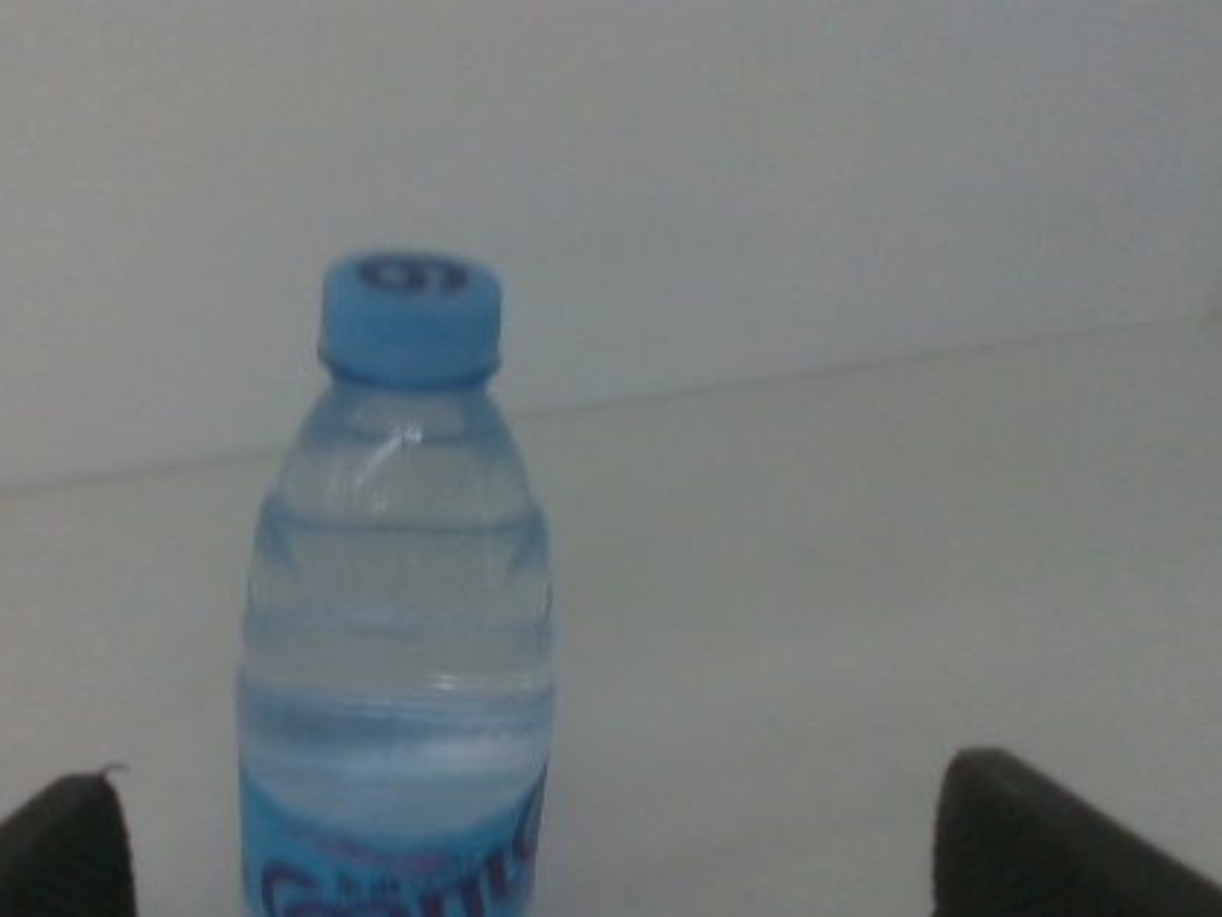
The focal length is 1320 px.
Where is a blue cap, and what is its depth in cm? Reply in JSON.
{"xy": [408, 304], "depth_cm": 20.8}
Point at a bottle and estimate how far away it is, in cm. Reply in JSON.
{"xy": [420, 478], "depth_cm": 22.4}
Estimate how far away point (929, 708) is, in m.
0.409
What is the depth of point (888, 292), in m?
0.617
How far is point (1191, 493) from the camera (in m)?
0.537
